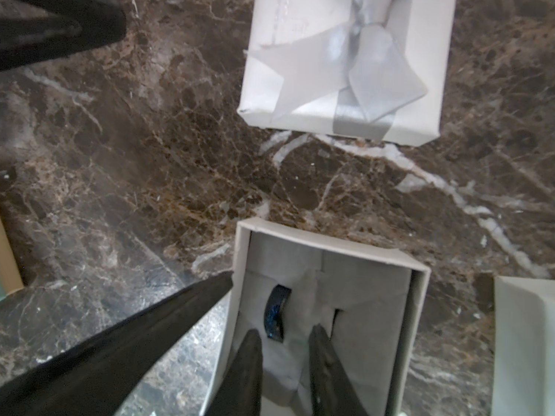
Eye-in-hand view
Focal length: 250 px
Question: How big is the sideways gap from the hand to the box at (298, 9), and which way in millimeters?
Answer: 4 mm to the right

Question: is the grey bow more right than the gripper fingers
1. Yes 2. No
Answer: 1

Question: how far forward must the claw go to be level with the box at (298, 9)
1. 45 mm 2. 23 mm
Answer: 1

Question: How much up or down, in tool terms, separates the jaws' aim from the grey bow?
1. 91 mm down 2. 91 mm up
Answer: 2

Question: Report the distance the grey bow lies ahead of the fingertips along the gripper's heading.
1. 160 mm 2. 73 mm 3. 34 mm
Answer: 3

